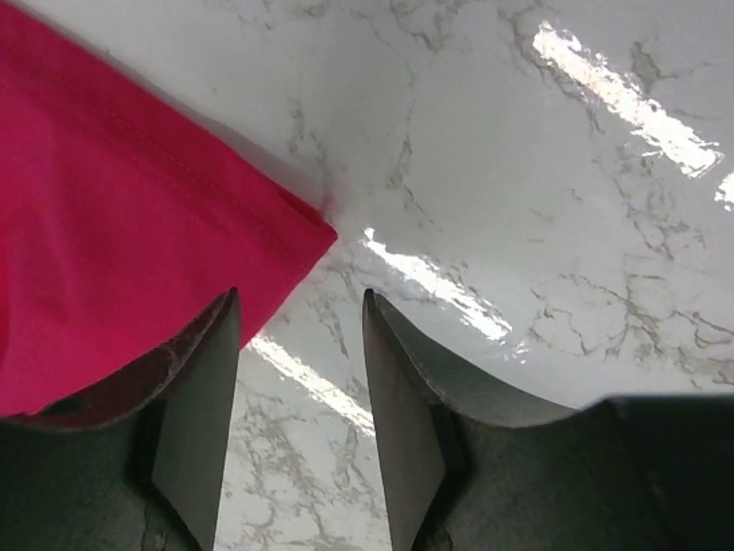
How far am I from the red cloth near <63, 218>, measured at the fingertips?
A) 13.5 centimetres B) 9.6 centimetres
B)
